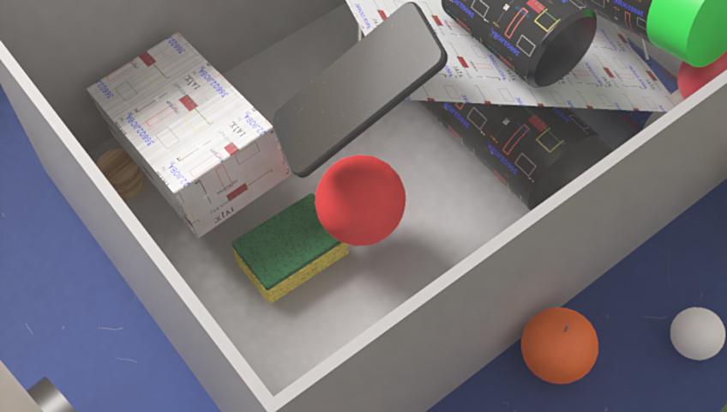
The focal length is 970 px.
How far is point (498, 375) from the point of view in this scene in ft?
2.62

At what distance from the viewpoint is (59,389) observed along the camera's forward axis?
79.4 cm

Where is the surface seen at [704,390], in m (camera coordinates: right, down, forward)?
(0.279, 0.151, 0.790)

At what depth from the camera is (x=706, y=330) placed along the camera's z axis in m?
0.77

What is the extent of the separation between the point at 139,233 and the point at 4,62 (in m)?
0.18

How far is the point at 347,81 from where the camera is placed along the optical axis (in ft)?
2.39

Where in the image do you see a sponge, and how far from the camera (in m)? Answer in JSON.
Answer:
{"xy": [287, 250], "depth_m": 0.821}

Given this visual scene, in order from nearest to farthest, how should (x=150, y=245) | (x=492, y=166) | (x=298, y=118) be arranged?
(x=150, y=245), (x=298, y=118), (x=492, y=166)

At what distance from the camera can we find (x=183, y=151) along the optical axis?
778 millimetres

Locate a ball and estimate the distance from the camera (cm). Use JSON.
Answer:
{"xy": [697, 333], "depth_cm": 77.3}

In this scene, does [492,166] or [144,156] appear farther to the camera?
[492,166]

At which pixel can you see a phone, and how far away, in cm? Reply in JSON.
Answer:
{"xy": [358, 88], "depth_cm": 72.0}

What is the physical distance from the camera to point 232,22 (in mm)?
918

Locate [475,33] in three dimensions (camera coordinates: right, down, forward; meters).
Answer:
(0.090, -0.138, 0.774)

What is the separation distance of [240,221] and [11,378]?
34.6 cm

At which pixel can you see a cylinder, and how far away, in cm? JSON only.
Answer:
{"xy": [122, 173], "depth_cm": 86.5}

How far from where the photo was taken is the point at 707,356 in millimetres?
781

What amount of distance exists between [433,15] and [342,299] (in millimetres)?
253

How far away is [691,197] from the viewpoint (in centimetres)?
86.1

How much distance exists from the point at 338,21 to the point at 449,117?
0.20 meters
